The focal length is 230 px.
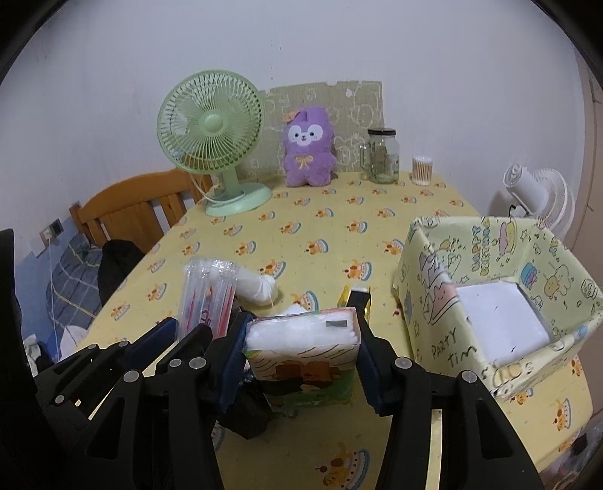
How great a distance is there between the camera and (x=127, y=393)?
0.052m

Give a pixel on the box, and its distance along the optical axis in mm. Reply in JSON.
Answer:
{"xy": [433, 302], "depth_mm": 138}

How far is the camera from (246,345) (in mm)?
100

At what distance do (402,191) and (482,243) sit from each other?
0.339 metres

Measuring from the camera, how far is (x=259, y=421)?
0.464 ft

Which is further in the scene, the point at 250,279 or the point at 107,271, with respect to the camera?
the point at 107,271

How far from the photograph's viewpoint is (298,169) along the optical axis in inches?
22.15

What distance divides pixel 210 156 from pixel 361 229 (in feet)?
1.037

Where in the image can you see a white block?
(501, 320)

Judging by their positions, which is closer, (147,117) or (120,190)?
(147,117)

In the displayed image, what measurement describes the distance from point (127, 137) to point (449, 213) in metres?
1.054

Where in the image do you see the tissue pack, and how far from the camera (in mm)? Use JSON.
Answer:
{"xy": [302, 354], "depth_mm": 96}

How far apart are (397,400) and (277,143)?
27.56 inches

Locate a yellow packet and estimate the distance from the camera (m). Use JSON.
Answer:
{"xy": [344, 296], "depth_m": 0.203}

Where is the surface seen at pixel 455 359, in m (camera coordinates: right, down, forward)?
(0.088, 0.056, 0.101)

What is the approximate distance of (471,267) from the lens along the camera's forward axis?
0.211 m

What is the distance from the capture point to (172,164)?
2.242ft

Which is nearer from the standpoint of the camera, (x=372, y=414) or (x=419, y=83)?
(x=372, y=414)

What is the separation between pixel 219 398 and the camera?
6.7cm

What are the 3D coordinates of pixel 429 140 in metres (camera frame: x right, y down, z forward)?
(0.393, -0.363, 0.556)

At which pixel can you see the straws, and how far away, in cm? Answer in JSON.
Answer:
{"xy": [207, 298], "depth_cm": 15.9}

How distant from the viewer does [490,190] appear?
59.9cm
